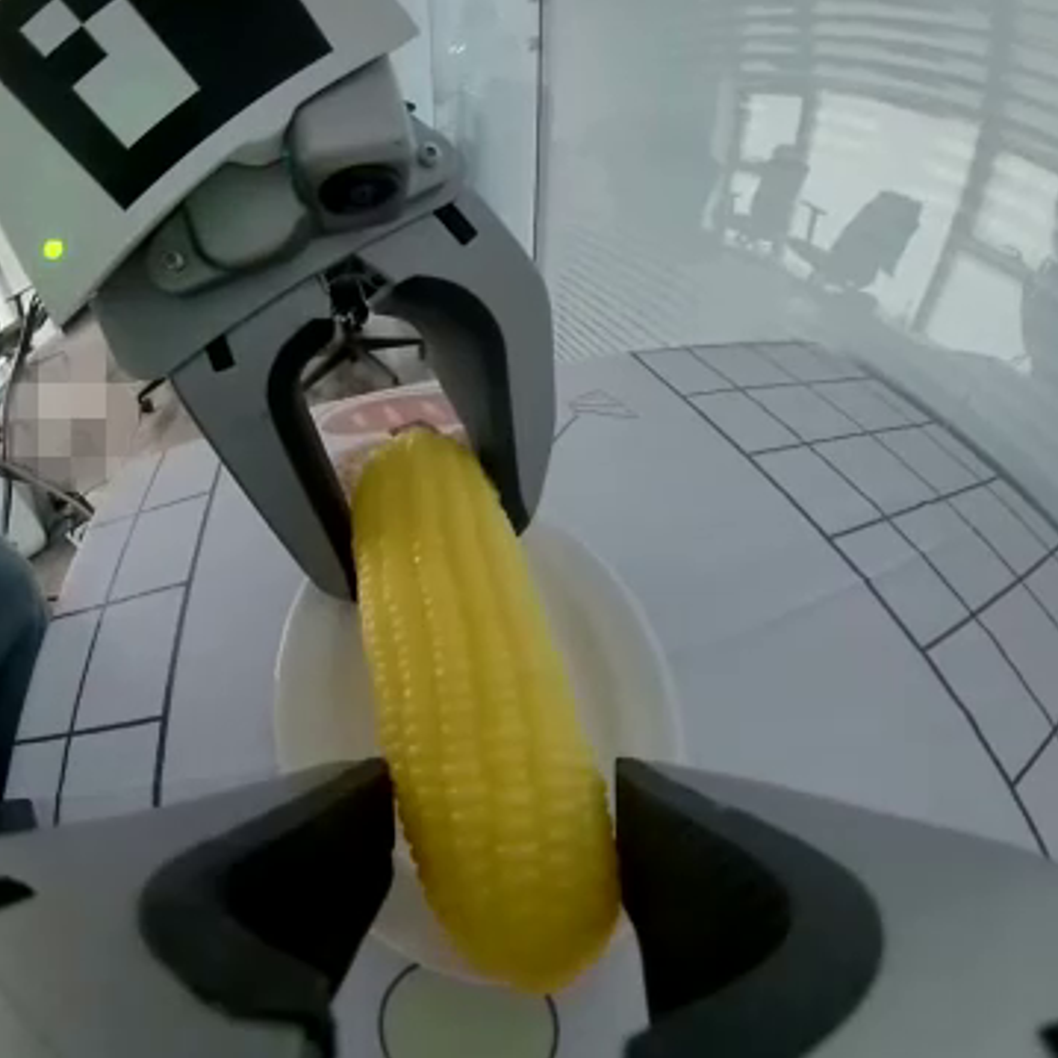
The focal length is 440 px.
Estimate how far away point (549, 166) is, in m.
0.742
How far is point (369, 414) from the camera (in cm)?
27.2
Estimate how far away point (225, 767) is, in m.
0.128
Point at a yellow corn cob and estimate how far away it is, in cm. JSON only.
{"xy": [499, 791], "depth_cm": 7.5}
